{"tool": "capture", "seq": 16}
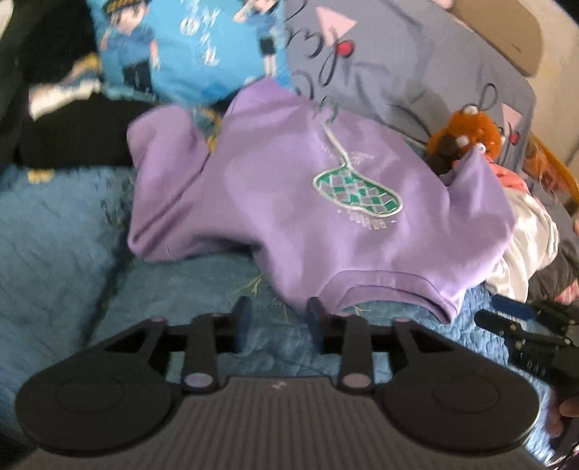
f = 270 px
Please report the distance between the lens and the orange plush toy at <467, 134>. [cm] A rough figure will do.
46 cm
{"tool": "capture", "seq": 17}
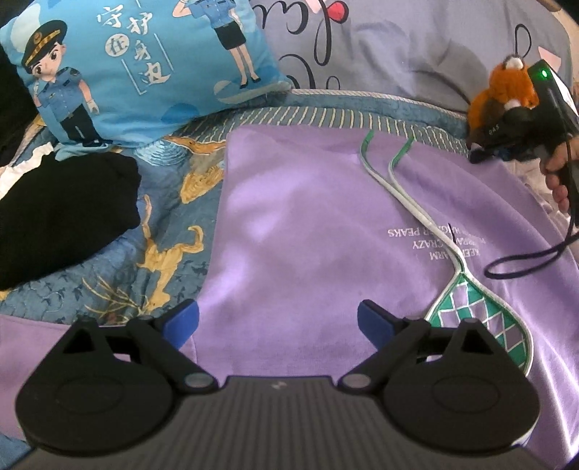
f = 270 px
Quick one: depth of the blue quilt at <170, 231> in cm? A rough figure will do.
30 cm
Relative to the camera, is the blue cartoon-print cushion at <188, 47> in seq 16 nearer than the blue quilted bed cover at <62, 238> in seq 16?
no
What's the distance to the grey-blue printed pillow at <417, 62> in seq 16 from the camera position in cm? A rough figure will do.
51 cm
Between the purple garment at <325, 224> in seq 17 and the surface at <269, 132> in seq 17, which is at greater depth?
the surface at <269, 132> in seq 17
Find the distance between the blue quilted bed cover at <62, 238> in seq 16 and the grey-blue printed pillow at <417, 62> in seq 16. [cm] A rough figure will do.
79 cm
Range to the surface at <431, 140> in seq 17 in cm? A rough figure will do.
37 cm
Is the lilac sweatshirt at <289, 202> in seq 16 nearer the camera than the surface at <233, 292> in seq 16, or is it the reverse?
the surface at <233, 292> in seq 16
